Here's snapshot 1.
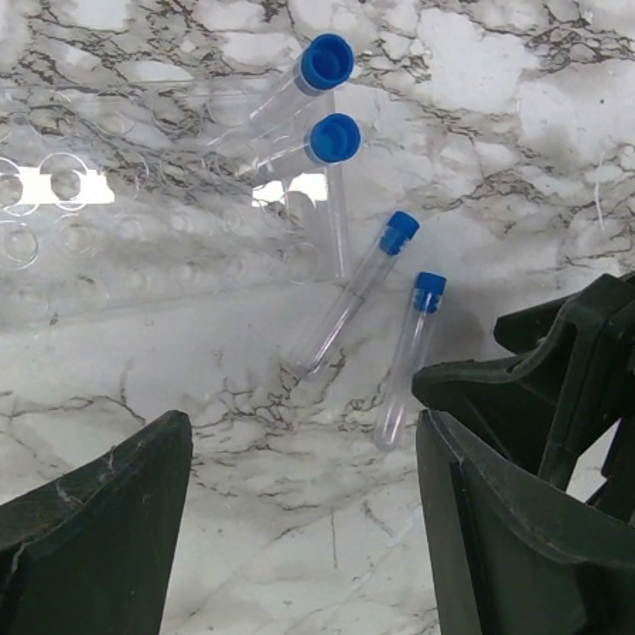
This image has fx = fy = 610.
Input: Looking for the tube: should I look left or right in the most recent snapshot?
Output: right
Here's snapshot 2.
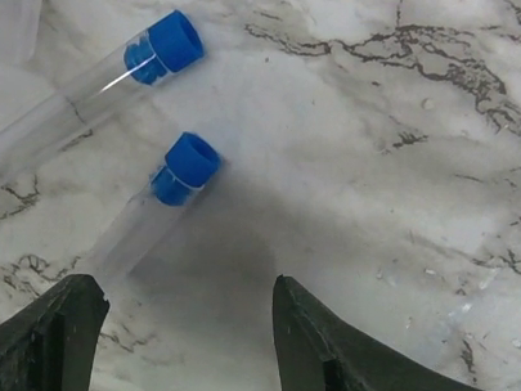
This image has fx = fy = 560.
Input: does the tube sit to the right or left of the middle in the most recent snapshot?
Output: left
